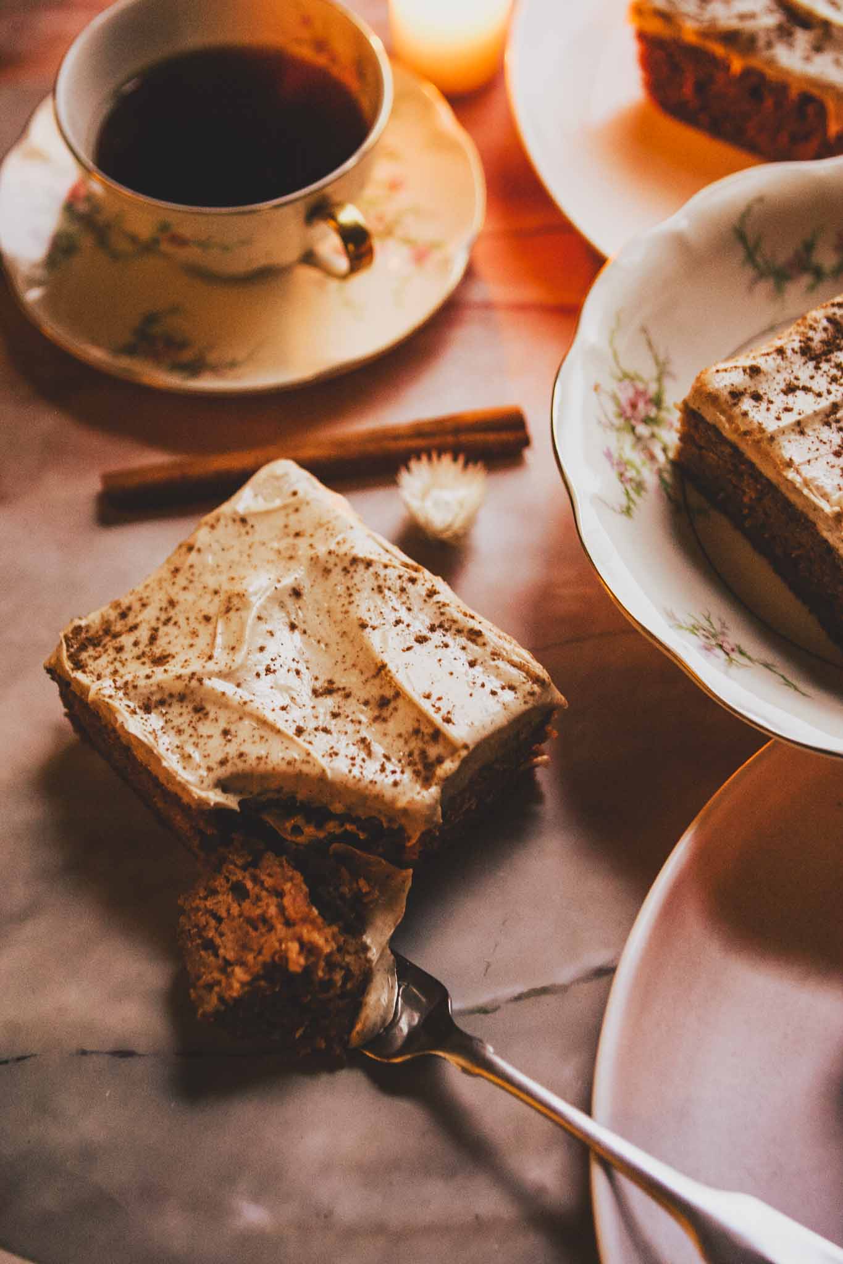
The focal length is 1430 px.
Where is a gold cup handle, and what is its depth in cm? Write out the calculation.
Location: (341, 232)
Endpoints: (328, 202), (351, 276)
Apparent size = √((351 - 328)² + (276 - 202)²) = 77 px
Physical size ≈ 1.7 cm
Depth = focal length · physical size / apparent size = 1430 · 1.7 / 77 = 31.6 cm
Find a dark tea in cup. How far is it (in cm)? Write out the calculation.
Location: (228, 126)
Endpoints: (96, 139), (362, 114)
Apparent size = √((362 - 96)² + (139 - 114)²) = 267 px
Physical size ≈ 6.0 cm
Depth = focal length · physical size / apparent size = 1430 · 6.0 / 267 = 32.1 cm
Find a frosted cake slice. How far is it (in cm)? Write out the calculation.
Location: (301, 681)
Endpoints: (62, 636), (548, 731)
Apparent size = √((548 - 62)² + (731 - 636)²) = 495 px
Physical size ≈ 9.1 cm
Depth = focal length · physical size / apparent size = 1430 · 9.1 / 495 = 26.3 cm
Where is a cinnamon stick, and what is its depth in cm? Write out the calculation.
Location: (320, 457)
Endpoints: (104, 490), (525, 426)
Apparent size = √((525 - 104)² + (490 - 426)²) = 426 px
Physical size ≈ 9.4 cm
Depth = focal length · physical size / apparent size = 1430 · 9.4 / 426 = 31.6 cm
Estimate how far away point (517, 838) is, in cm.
28.0
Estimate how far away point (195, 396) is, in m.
0.327
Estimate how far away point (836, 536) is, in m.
0.267
